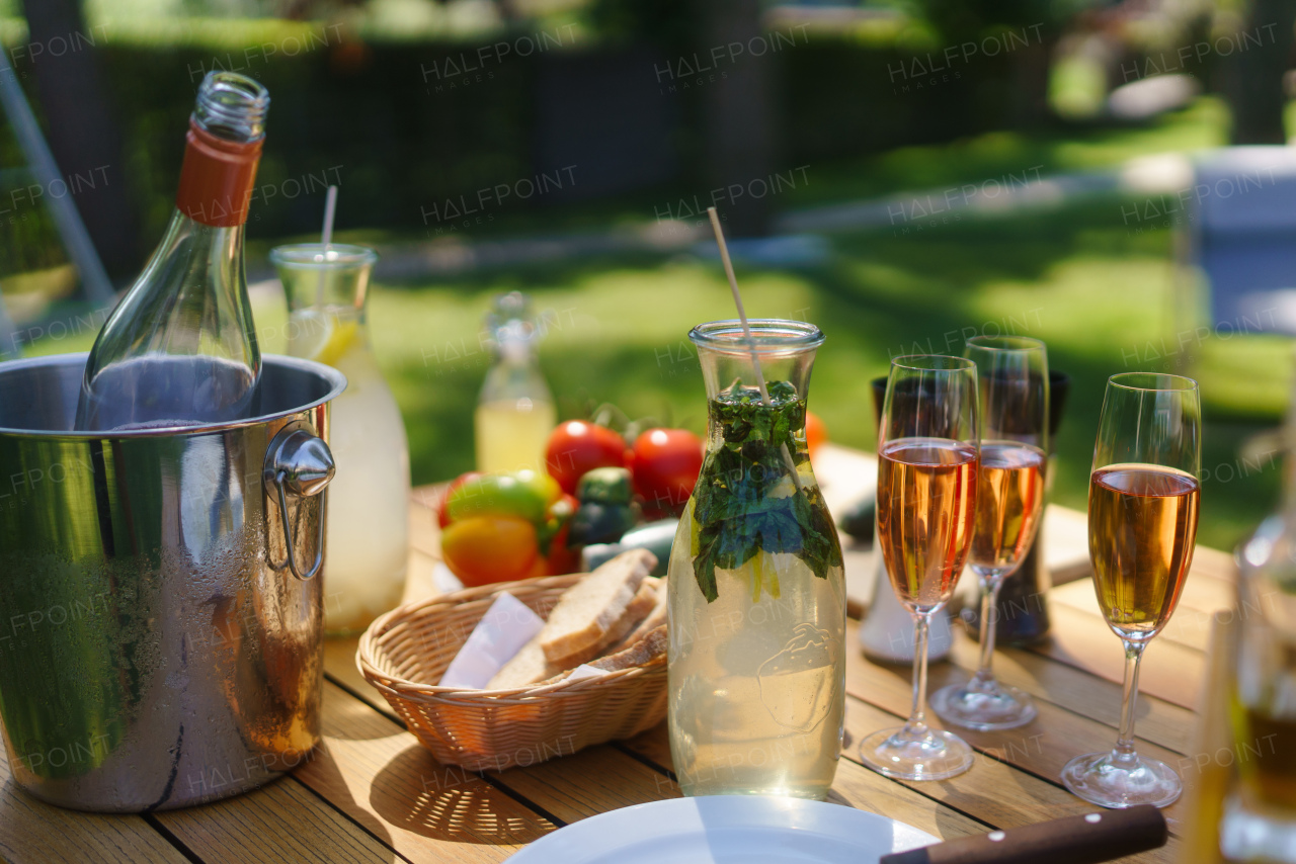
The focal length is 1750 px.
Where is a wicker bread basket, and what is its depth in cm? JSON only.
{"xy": [499, 714], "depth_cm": 89.2}
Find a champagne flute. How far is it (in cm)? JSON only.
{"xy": [1139, 554], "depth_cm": 87.4}
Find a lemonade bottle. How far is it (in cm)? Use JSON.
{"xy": [351, 434], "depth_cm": 110.2}
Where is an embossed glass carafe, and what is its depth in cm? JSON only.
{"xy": [758, 581], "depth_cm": 85.0}
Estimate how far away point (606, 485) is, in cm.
118.9
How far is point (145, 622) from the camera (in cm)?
85.7
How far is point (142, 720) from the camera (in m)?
0.869
